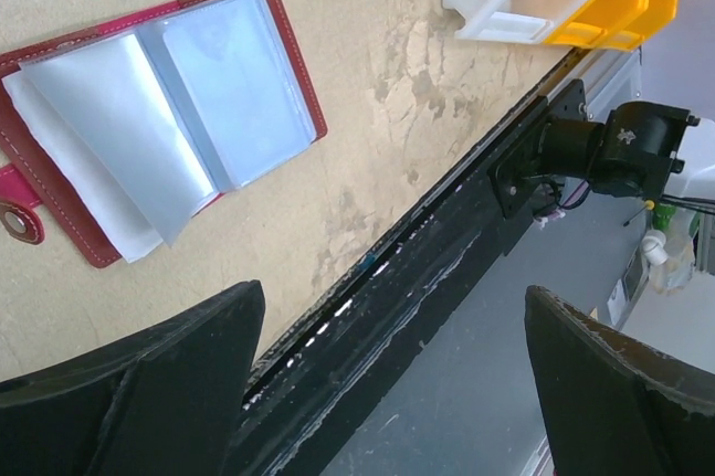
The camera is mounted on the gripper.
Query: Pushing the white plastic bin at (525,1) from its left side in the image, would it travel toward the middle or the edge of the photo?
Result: the edge
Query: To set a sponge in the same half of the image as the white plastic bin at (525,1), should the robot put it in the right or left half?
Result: right
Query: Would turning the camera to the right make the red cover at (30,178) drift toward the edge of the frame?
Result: yes
